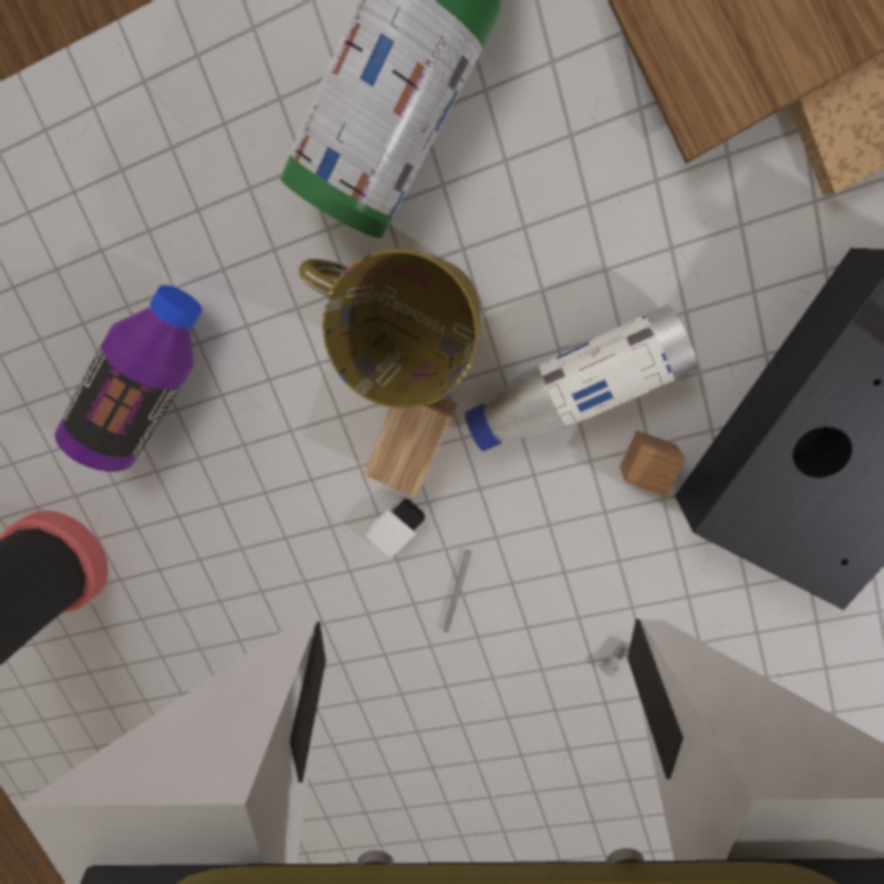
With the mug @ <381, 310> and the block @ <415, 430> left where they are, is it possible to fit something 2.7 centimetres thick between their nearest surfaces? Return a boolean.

false

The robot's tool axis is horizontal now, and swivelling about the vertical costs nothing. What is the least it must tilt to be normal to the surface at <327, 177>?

89°

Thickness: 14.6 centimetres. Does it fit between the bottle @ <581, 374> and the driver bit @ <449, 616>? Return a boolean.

false

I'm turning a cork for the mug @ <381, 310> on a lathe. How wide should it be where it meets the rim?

8.2 centimetres

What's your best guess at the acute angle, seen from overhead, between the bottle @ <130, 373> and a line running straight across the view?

52°

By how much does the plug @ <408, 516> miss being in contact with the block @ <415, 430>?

1.7 centimetres

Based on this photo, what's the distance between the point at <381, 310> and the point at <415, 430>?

8.6 centimetres

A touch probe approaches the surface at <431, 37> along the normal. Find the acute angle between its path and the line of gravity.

29°

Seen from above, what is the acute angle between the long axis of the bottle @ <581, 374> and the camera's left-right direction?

28°

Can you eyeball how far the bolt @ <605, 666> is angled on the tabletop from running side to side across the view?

63°

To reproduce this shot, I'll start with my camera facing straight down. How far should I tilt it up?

21°

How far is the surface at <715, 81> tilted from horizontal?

10°

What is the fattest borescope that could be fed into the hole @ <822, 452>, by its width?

3.1 centimetres

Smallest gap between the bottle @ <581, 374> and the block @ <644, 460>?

2.9 centimetres

